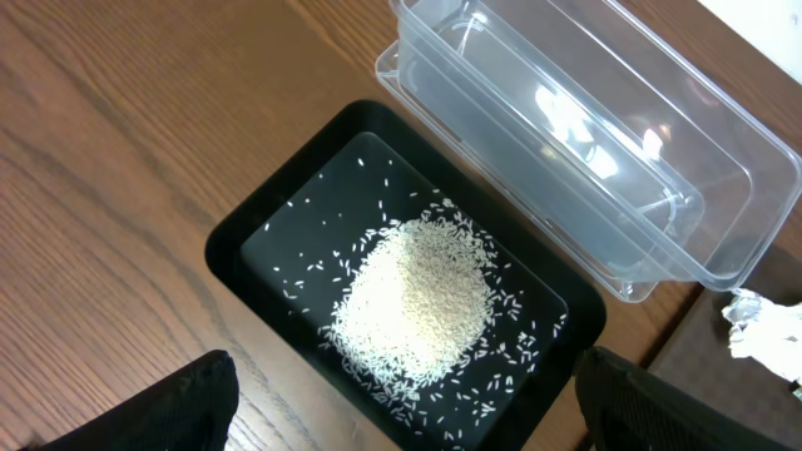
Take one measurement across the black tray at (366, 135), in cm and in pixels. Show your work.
Real size ≈ 28.3 cm
Opposite edges: (279, 170), (544, 411)
Apparent size = √((544 - 279)² + (411 - 170)²) = 358 px
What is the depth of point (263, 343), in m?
0.320
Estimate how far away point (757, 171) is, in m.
0.316
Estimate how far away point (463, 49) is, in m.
0.403
